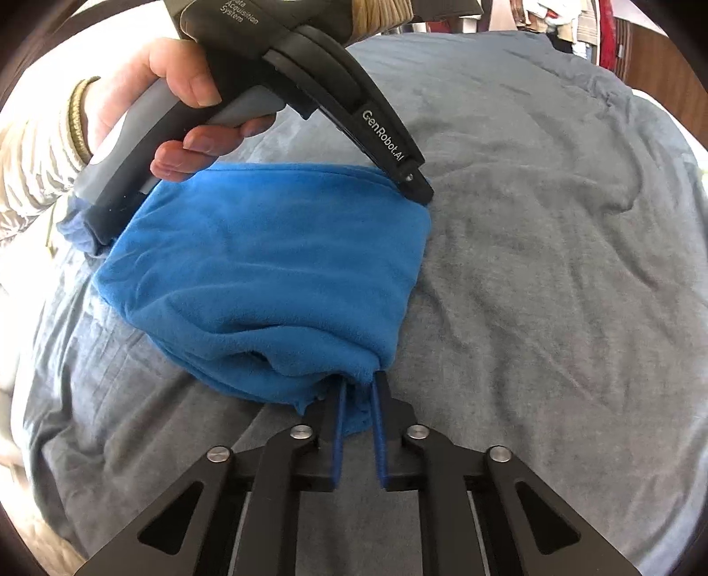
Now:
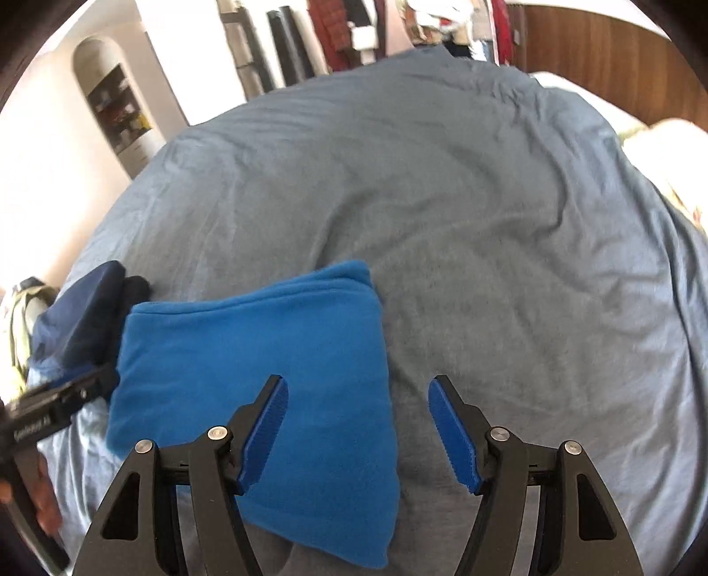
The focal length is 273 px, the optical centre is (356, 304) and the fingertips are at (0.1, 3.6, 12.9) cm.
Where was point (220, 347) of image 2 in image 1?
[243, 203]
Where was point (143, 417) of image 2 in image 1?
[139, 256]
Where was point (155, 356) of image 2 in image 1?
[176, 205]
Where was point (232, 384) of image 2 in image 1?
[242, 236]
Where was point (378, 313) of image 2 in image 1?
[424, 223]
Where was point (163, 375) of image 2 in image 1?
[176, 222]
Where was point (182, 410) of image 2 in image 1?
[182, 253]
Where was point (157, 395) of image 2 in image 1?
[163, 238]
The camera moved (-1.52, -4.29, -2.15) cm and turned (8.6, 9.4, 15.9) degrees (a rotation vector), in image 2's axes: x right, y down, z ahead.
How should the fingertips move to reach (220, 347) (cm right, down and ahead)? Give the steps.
Match in image 1: (243, 203)
Lens distortion: too large to triangulate
Depth ~ 17.6 cm
Right of the camera ~ -9.7 cm
Down from the camera ~ 3.1 cm
Offset = (right, down, depth) - fingertips = (-9.7, 3.1, 17.6) - (0.1, 3.6, 12.9) = (-9.8, -0.5, 4.7) cm
Would the fingertips close on that exact spot? no
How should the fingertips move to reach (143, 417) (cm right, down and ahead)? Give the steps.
Match in image 1: (139, 256)
Lens distortion: too large to triangulate
Depth ~ 14.7 cm
Right of the camera ~ -16.3 cm
Down from the camera ~ 8.6 cm
Offset = (right, down, depth) - fingertips = (-16.3, 8.6, 14.7) - (0.1, 3.6, 12.9) = (-16.4, 5.0, 1.8) cm
Would the fingertips close on that exact spot? no
